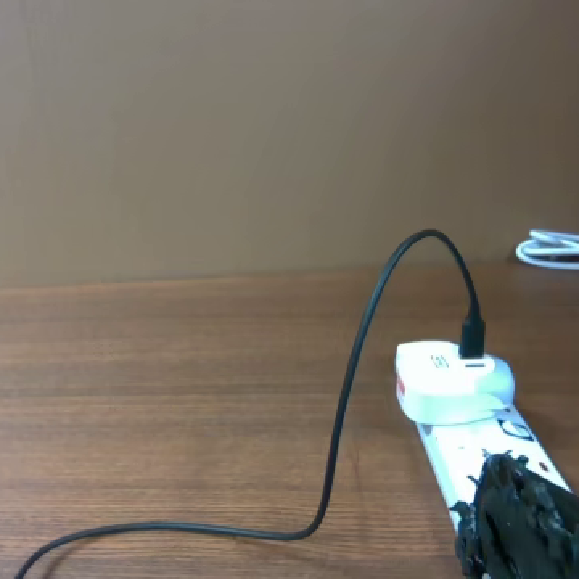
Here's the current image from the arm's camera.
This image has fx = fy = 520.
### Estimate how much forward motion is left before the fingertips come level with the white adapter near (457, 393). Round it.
20 cm

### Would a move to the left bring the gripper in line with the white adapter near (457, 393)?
Nope

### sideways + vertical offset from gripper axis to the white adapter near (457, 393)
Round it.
Right by 14 cm, down by 12 cm

